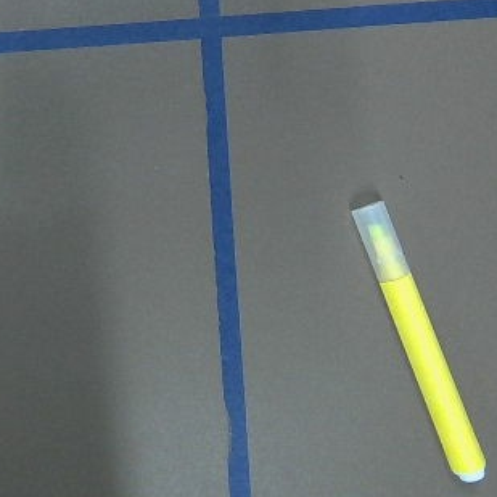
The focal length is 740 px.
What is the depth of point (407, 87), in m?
0.356
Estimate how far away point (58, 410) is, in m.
0.359
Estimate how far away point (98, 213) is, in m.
0.360
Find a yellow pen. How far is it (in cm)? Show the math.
Location: (452, 425)
Edges: (366, 206), (475, 482)
Size in pixels = √((475 - 366)² + (482 - 206)²) = 297 px
True size ≈ 13.7 cm
Distance = focal length × true size / size in pixels = 740 × 13.7 / 297 = 34.1 cm
